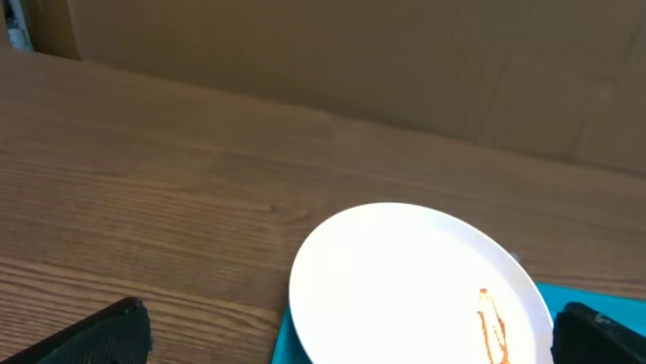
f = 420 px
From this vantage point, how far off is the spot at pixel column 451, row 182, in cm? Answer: That's 49.5 centimetres.
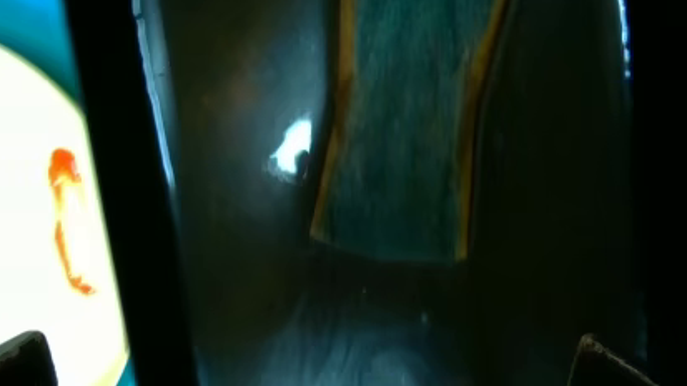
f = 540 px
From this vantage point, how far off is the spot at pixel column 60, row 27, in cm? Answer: That's 20.7 centimetres.
